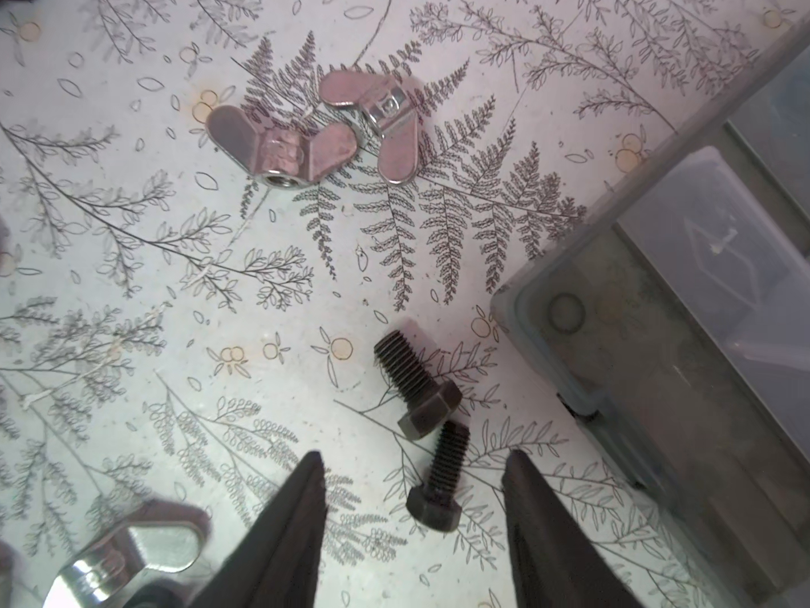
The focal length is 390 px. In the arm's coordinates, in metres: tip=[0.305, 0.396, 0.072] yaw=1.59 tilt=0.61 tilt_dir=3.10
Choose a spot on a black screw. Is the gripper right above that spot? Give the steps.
Black screw: pixel (437, 480)
Going straight down, the gripper lands at: (405, 431)
Error right in the picture ≈ 0.012 m
Error up in the picture ≈ -0.018 m
Picture right, in the arm's axes = (cos(yaw), sin(yaw)) = (cos(1.59), sin(1.59)) = (-0.019, 1.000)
Picture up, in the arm's axes = (-sin(yaw), cos(yaw)) = (-1.000, -0.019)
Move = error right * picture right + error up * picture up = 0.012 * (-0.019, 1.000) + (-0.018) * (-1.000, -0.019) = (0.018, 0.012) m
Goal = tip + move = (0.305, 0.396) + (0.018, 0.012) = (0.323, 0.408) m
Distance to move = sqrt(0.018^2 + 0.012^2) = 0.022 m
Lined up (within 0.02 m)? 0.022 >= 0.02, so no
